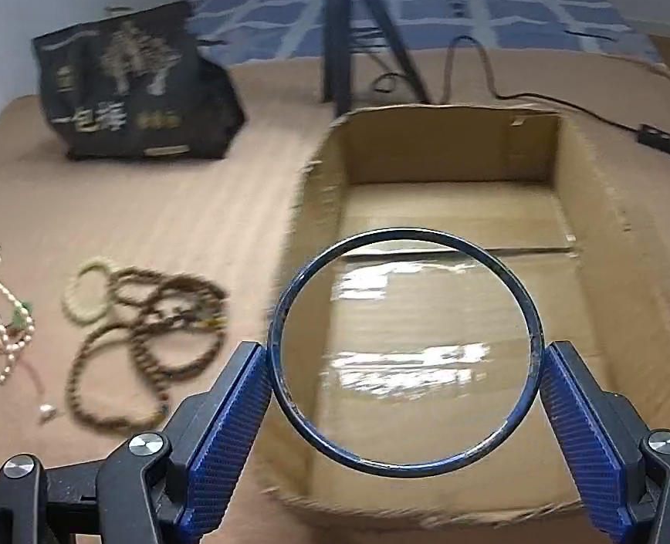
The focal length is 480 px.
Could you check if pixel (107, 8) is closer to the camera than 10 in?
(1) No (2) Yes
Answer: 1
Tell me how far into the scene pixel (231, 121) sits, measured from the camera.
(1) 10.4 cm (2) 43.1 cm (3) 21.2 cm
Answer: 2
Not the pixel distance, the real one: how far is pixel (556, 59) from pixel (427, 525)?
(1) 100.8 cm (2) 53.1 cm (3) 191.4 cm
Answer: 2
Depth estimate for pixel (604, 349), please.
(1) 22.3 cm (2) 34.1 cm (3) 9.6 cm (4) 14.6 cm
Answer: 1
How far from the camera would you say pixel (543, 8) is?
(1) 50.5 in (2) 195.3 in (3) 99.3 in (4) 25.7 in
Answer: 4
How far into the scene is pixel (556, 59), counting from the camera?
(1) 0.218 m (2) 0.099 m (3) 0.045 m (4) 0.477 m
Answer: 4
